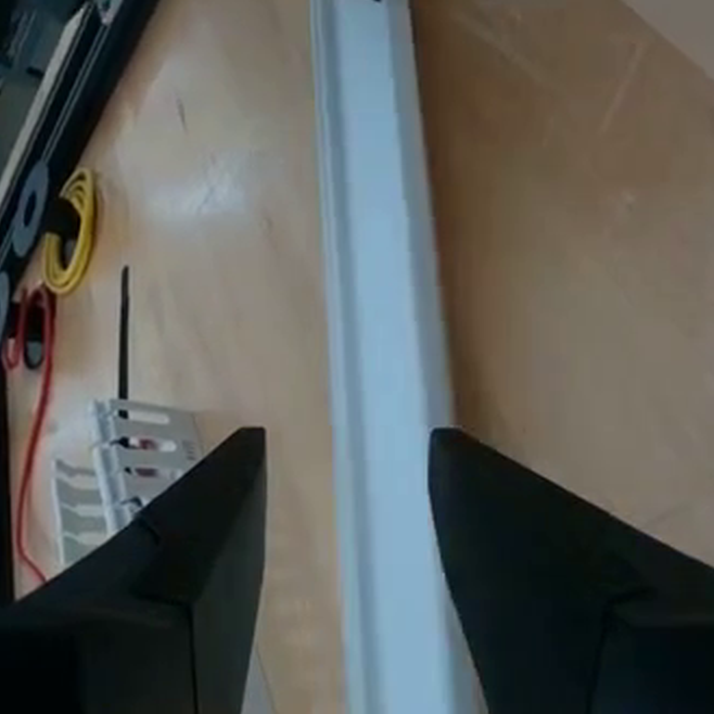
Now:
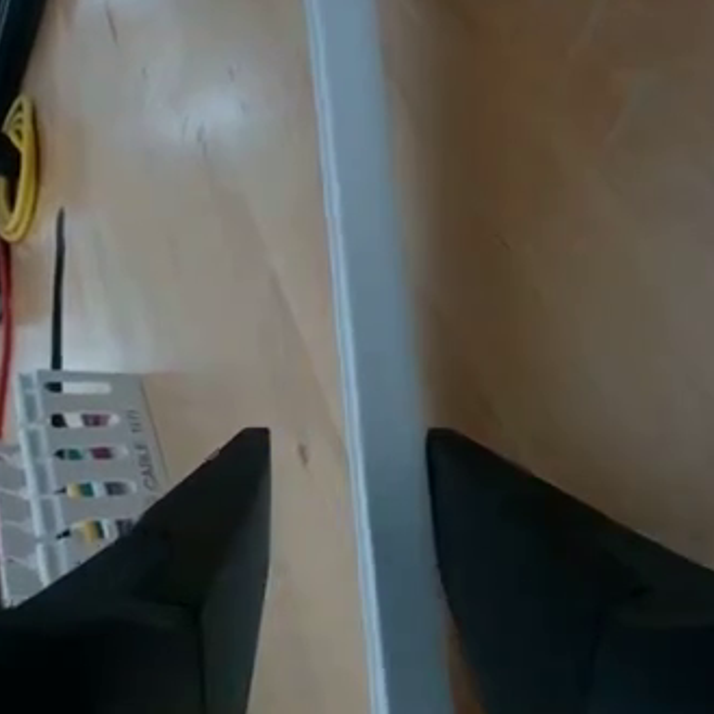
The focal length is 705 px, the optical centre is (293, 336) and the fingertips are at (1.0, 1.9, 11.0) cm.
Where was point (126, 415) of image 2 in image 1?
[182, 444]
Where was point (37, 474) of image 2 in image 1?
[110, 486]
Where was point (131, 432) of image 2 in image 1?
[186, 459]
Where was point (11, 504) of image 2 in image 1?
[72, 518]
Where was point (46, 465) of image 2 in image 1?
[117, 479]
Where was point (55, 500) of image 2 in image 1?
[125, 508]
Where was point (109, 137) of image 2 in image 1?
[173, 210]
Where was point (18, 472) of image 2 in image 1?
[78, 489]
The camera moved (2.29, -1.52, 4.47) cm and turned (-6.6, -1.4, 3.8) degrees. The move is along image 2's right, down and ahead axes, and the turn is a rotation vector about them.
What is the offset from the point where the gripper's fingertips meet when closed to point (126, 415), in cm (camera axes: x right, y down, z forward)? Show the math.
Same point in image 1: (182, 444)
Lens distortion: small
Without the rotation = (182, 444) rotated by (6.6, 1.4, -3.8) degrees = (205, 368)
Shift in x = 205 − 126 = 79 px
Pixels from centre = 205 − 293 = -88 px
Depth = (focal length × move right − pixels from centre × move ahead) / shift = (705 × 2.29 − (-88) × 4.47) / 79 = (1614.45 − (-393.36)) / 79 = 2007.81 / 79 = 25.4 cm
Right of the camera = (x − centre x) × depth / focal length = (126 − 293) × 25.4 / 705 = -6.0 cm
Down from the camera = (y − centre y) × depth / focal length = (415 − 336) × 25.4 / 705 = 2.8 cm
Offset = (right, down, depth) − fingertips = (-6.0, 2.8, 25.4) − (1.0, 1.9, 11.0) = (-7.0, 0.9, 14.4) cm
Would the fingertips close on that exact spot? no
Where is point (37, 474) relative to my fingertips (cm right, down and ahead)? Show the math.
Same point in image 1: (110, 486)
Lens distortion: small
Without the rotation = (110, 486) rotated by (6.6, 1.4, -3.8) degrees = (139, 413)
Shift in x = 139 − 37 = 102 px
Pixels from centre = 139 − 293 = -154 px
Depth = (focal length × move right − pixels from centre × move ahead) / shift = (705 × 2.29 − (-154) × 4.47) / 102 = (1614.45 − (-688.38)) / 102 = 2302.83 / 102 = 22.6 cm
Right of the camera = (x − centre x) × depth / focal length = (37 − 293) × 22.6 / 705 = -8.2 cm
Down from the camera = (y − centre y) × depth / focal length = (474 − 336) × 22.6 / 705 = 4.4 cm
Offset = (right, down, depth) − fingertips = (-8.2, 4.4, 22.6) − (1.0, 1.9, 11.0) = (-9.2, 2.5, 11.6) cm
Would the fingertips close on that exact spot? no
